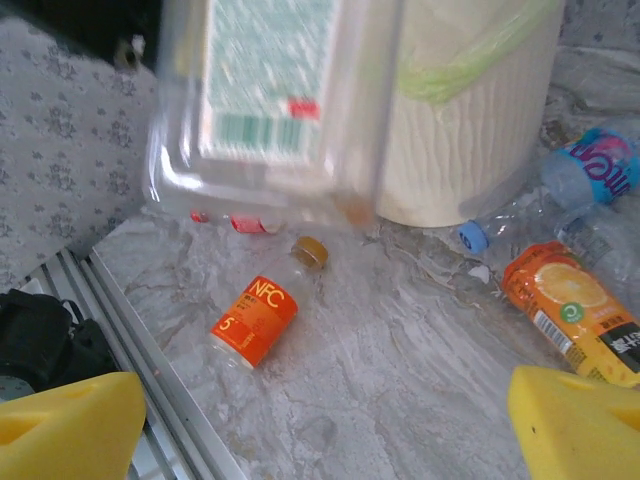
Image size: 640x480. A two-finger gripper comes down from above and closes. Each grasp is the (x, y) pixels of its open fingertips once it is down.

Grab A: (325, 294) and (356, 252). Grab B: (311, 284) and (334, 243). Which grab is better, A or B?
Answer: B

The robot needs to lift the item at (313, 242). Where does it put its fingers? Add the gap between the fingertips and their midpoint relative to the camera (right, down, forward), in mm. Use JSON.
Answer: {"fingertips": [[295, 275], [331, 245]], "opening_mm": 56, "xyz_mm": [-9, 23, 460]}

